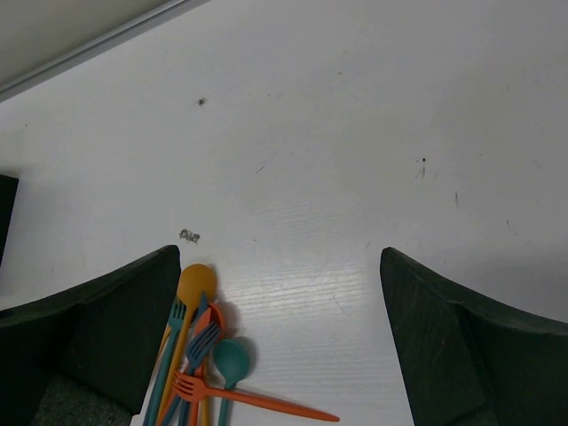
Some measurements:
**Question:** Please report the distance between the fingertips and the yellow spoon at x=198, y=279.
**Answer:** 9.4 in.

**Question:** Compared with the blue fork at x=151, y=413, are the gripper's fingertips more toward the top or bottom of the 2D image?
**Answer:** Top.

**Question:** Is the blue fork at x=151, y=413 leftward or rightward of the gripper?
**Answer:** Left.

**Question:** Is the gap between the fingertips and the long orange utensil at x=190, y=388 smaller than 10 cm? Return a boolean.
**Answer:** False

